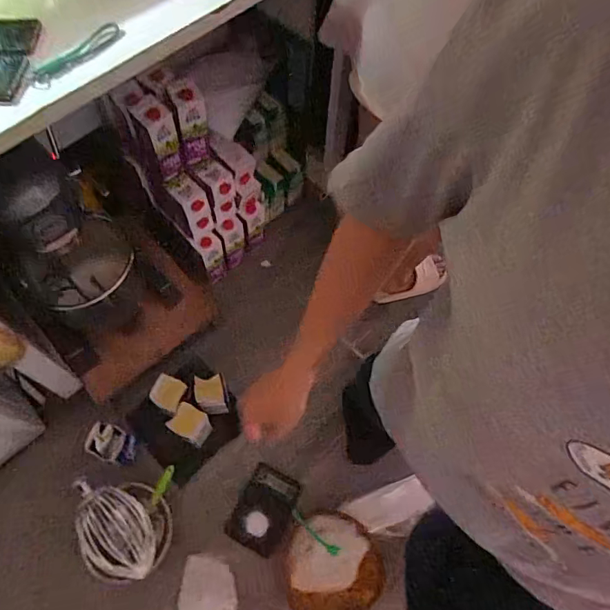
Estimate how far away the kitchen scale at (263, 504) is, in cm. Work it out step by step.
Opposite edges: (285, 473), (244, 546)
Physical span ≈ 21.8 cm
Apparent span = √((285 - 244)² + (546 - 473)²) = 84 px
Focal length ≈ 450 px
Distance from the camera = focal length · physical span / apparent span = 450 · 21.8 / 84 = 116.8 cm
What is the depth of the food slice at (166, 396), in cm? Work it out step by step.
Opposite edges: (176, 377), (159, 408)
Physical span ≈ 9.0 cm
Apparent span = √((176 - 159)² + (408 - 377)²) = 35 px
Distance from the camera = focal length · physical span / apparent span = 450 · 9.0 / 35 = 115.7 cm
